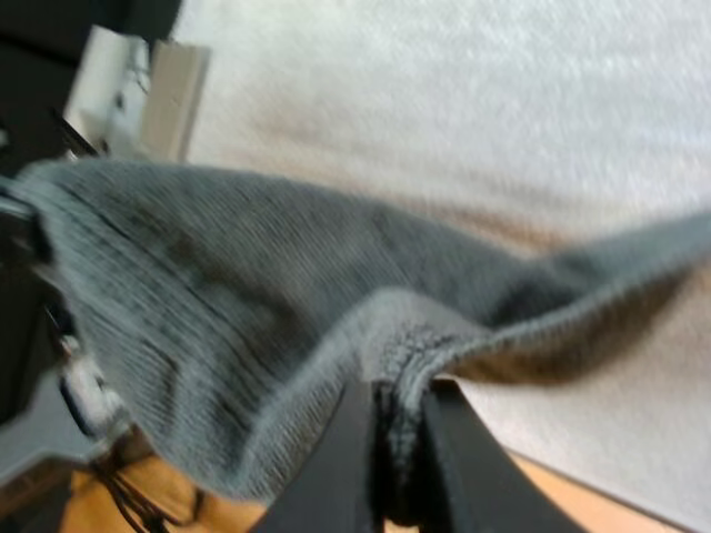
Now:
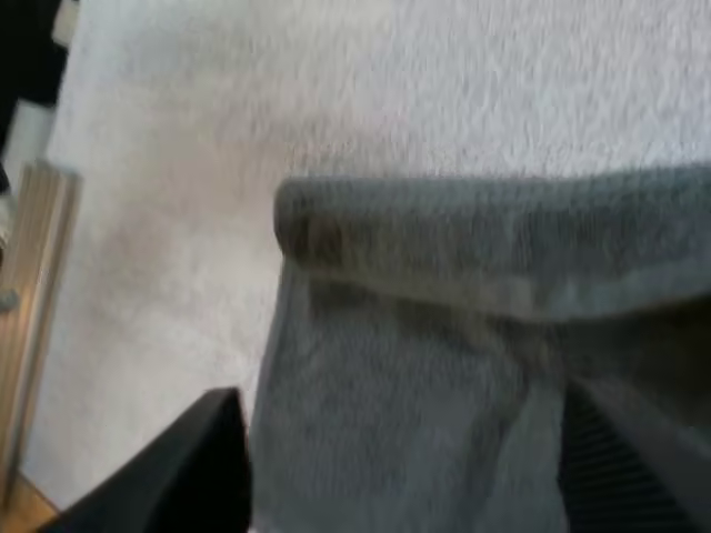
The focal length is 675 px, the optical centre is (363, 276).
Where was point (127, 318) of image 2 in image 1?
[259, 148]
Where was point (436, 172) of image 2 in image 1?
out of view
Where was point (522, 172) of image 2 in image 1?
out of view
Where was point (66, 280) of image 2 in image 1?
[199, 130]
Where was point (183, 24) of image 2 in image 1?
out of view
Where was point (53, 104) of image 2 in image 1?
out of view
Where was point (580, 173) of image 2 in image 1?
out of view
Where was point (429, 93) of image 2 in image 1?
out of view
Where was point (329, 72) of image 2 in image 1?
out of view
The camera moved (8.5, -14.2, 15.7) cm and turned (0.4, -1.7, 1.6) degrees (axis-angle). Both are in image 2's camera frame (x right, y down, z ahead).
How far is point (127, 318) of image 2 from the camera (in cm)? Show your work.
Same point in image 1: (259, 148)
Lens distortion: small
Without the rotation = (259, 148) rotated by (-0.4, 1.7, -1.6) degrees = (276, 156)
Parallax in y = 156 - 318 = -162 px
Pixels from centre = 156 - 276 = -120 px
Depth = (focal length × move down - pixels from centre × move ahead) / parallax = (675 × (-14.2) - (-120) × 15.7) / (-162) = (-9585 - (-1884)) / (-162) = -7701 / (-162) = 47.5 cm
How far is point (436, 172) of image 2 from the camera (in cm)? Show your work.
Same point in image 1: out of view, so can't triangulate
Estimated depth ≈ 32.4 cm
